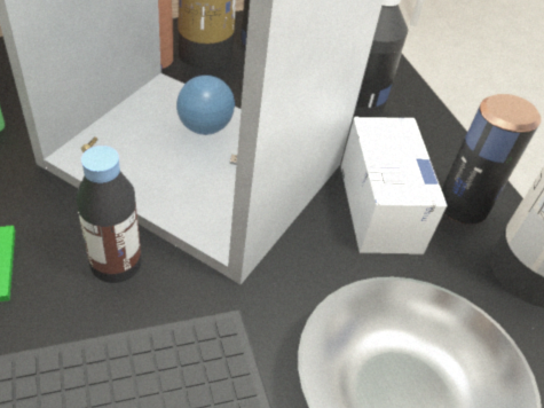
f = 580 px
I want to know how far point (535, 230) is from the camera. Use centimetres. around 53.9 centimetres
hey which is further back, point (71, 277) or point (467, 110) point (467, 110)
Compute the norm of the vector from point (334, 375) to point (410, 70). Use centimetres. around 49.0 centimetres
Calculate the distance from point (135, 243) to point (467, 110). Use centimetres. around 169.2 centimetres
